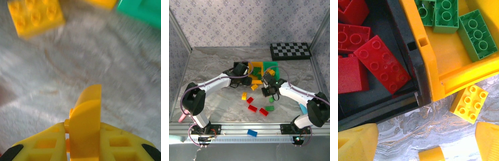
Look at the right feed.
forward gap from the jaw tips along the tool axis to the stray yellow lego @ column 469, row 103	3 inches
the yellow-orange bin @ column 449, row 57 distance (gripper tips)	5 inches
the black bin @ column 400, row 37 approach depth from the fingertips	2 inches
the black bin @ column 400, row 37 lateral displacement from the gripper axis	left: 1 inch
